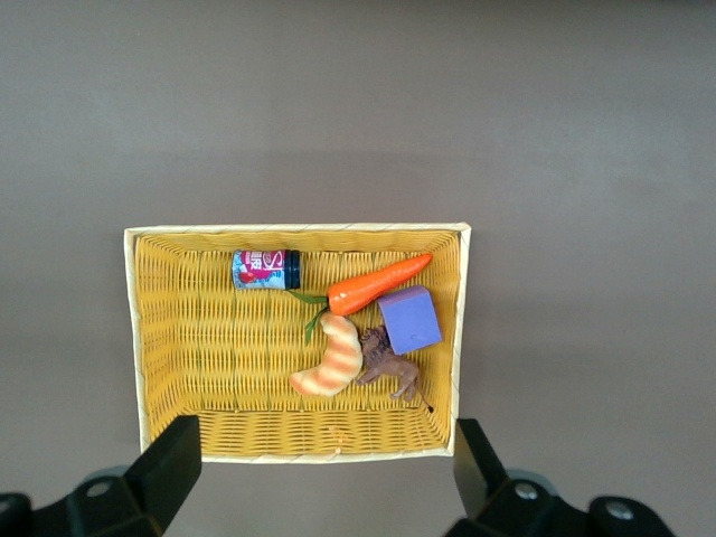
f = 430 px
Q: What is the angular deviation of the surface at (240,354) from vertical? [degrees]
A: 89
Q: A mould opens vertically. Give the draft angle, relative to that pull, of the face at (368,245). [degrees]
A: 27
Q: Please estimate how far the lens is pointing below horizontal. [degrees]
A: 81
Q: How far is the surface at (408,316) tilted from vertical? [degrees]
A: 83
